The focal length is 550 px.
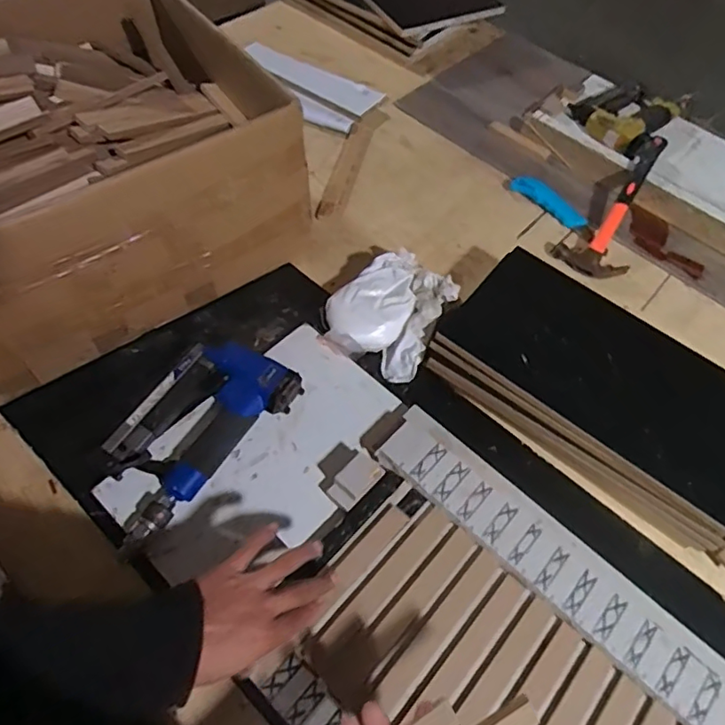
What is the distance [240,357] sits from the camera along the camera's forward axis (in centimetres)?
63.1

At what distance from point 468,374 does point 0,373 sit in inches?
19.45

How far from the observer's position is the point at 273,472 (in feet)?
1.95

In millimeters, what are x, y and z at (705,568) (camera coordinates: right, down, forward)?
(360, 216, 571)

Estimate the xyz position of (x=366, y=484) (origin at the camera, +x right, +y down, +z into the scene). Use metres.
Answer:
(0.004, 0.123, 0.563)

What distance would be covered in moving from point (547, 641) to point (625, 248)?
1.850ft

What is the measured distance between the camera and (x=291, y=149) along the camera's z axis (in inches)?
24.15

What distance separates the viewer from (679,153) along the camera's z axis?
0.89 metres

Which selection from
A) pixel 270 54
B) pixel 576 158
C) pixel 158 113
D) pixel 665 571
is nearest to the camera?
pixel 665 571

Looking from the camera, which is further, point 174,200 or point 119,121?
point 119,121

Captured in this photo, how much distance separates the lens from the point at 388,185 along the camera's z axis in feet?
2.81

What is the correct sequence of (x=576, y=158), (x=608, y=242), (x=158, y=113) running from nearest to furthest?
(x=158, y=113)
(x=608, y=242)
(x=576, y=158)

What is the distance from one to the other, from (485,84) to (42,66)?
0.74 m

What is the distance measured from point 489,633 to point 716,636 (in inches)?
9.44

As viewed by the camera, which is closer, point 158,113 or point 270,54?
point 158,113

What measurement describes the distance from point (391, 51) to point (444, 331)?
0.71 m

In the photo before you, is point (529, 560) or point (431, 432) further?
point (431, 432)

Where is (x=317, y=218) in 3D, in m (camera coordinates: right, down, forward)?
(-0.065, -0.209, 0.802)

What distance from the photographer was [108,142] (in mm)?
623

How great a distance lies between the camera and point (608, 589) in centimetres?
51.1

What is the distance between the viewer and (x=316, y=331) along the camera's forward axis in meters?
0.68

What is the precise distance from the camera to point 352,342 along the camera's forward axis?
0.67m

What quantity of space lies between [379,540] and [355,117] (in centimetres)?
72.8
